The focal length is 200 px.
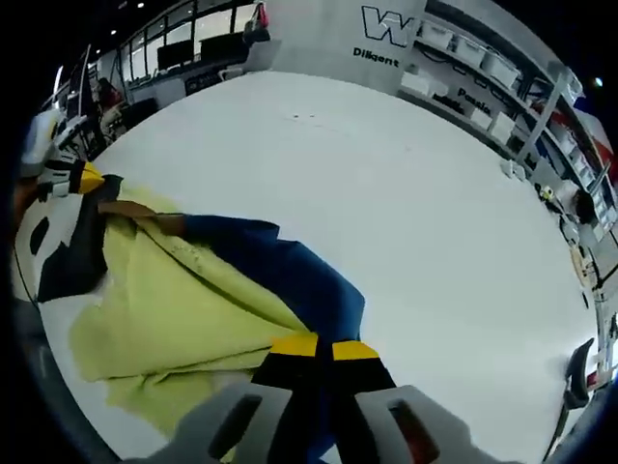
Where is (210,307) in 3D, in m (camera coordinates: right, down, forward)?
(-0.078, 0.046, 0.123)

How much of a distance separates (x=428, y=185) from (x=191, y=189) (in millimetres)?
336

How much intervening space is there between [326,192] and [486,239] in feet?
0.830

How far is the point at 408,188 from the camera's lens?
0.265 meters

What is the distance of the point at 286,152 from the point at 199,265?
203 millimetres

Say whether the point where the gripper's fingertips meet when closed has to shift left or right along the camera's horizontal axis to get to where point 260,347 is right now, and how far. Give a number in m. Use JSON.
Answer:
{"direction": "left", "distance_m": 0.050}

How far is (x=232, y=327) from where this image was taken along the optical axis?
0.118 m

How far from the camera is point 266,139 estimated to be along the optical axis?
28.5 centimetres

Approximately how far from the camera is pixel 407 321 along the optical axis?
0.156 metres

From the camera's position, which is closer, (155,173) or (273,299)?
(273,299)

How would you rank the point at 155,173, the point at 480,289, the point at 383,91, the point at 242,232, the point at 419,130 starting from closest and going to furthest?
the point at 242,232
the point at 480,289
the point at 155,173
the point at 419,130
the point at 383,91

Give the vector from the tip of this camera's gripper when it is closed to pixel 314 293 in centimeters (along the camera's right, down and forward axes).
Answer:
(-1.5, -2.2, 0.1)

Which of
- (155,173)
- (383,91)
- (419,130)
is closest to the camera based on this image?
(155,173)

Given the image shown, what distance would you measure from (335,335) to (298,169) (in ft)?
0.673

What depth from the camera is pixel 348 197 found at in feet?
0.756

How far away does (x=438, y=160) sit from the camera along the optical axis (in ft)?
1.144

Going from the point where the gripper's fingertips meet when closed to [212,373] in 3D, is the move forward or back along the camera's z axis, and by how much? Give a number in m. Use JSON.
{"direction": "back", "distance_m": 0.027}

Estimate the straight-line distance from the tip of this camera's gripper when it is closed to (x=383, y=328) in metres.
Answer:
0.049

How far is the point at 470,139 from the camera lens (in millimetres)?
582

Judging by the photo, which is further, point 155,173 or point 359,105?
point 359,105

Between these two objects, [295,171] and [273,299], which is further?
[295,171]

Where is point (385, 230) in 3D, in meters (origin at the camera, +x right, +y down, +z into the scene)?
(0.070, -0.012, 0.211)

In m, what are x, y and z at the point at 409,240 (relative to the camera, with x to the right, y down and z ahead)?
(0.097, -0.002, 0.208)

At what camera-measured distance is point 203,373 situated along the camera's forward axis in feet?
0.325

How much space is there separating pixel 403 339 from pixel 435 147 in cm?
44.6

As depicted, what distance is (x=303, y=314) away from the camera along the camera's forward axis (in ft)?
0.407

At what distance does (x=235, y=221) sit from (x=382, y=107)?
0.588 m
